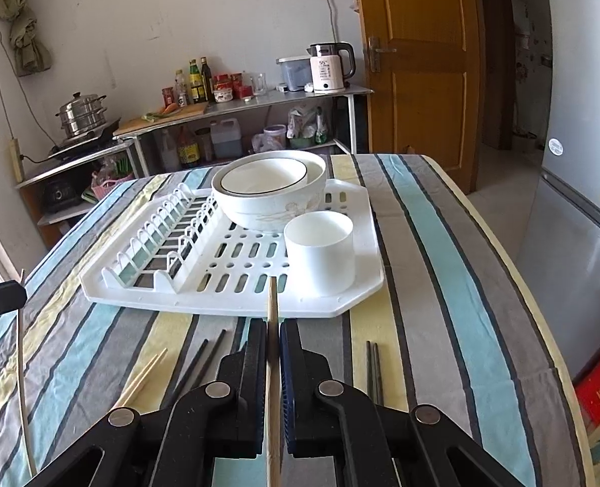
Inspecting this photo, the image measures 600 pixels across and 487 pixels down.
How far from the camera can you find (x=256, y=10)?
1.35m

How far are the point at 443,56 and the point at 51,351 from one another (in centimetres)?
191.5

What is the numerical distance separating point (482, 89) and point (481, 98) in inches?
2.36

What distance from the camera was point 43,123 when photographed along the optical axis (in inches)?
51.33

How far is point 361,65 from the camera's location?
149.5cm

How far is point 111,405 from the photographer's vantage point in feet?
0.72

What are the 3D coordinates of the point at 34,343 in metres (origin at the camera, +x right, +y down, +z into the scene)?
(-0.337, 0.129, 0.274)

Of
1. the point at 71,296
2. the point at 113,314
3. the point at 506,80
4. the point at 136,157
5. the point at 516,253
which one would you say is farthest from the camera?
the point at 506,80

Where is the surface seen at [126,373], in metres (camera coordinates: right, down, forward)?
(-0.166, 0.128, 0.249)

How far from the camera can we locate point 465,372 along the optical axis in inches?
8.97

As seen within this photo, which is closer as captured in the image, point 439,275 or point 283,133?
point 439,275

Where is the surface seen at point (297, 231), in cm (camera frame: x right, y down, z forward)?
(-0.3, -1.2, 31.7)

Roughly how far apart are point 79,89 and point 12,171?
0.64 metres

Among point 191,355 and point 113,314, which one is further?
point 113,314

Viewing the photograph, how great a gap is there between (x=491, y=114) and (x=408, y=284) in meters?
3.12

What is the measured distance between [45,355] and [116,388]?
0.13 metres

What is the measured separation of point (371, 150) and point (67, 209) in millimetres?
1675

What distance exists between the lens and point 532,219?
82.1 centimetres

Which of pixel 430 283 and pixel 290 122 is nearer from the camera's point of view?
pixel 430 283

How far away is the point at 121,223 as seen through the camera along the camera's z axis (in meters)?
0.51

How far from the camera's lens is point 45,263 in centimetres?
42.6

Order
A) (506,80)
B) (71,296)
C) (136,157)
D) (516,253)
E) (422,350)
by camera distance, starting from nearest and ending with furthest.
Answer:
(422,350)
(71,296)
(136,157)
(516,253)
(506,80)

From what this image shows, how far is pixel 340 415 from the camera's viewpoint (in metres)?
0.07
